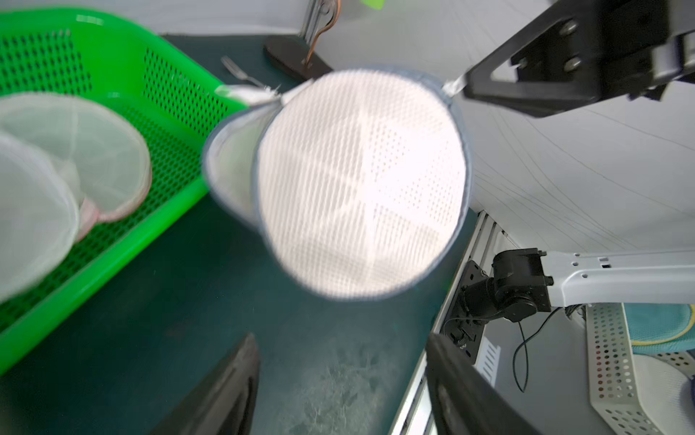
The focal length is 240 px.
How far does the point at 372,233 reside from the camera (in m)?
0.14

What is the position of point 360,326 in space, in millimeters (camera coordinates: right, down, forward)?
(25, 158, 353)

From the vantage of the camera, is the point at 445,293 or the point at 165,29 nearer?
the point at 445,293

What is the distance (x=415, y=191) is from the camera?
0.15 metres

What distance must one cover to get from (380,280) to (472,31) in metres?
0.62

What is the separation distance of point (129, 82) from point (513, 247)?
86.8 centimetres

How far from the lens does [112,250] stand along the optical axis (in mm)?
193

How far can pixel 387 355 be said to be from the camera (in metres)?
0.35

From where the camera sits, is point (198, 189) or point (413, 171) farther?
point (198, 189)

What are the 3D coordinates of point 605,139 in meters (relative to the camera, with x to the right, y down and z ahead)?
(0.524, -0.131, 0.487)

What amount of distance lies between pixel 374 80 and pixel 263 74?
49.4 cm

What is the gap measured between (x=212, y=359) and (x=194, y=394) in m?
0.24

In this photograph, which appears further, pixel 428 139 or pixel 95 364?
pixel 95 364

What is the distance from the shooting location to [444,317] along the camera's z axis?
1.411 ft

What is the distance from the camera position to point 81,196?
0.782 ft

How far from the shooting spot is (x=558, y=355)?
1.679ft

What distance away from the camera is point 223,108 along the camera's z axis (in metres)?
0.34

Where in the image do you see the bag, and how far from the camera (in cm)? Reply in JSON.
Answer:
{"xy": [361, 181], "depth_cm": 14.3}
